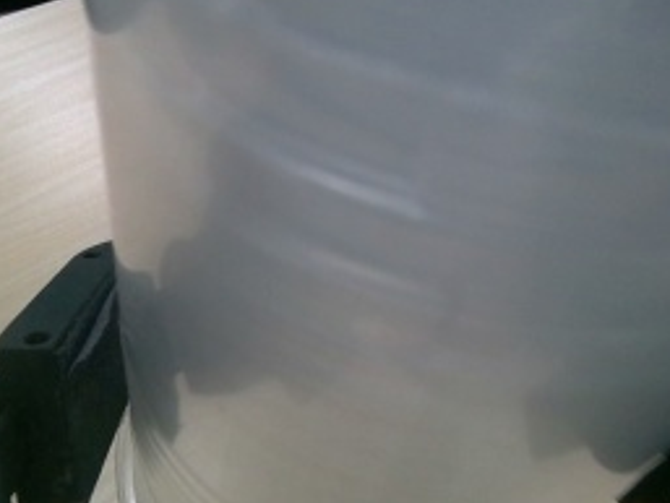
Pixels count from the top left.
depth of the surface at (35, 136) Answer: approx. 27.1 centimeters
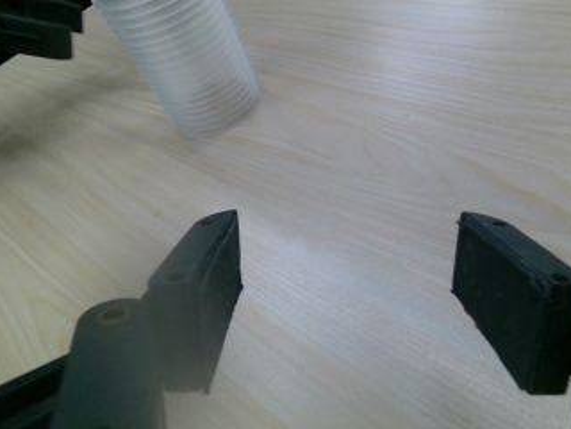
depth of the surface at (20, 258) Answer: approx. 25.7 centimeters
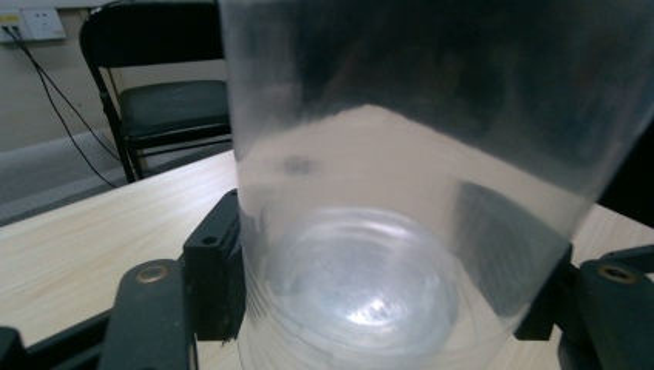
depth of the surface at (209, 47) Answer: approx. 92.6 centimeters
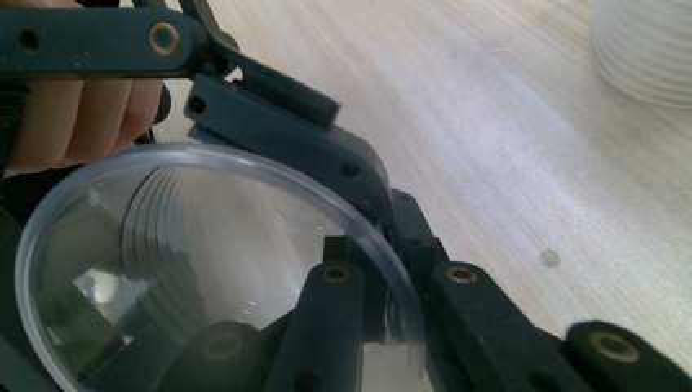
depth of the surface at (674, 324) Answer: approx. 10.8 centimeters
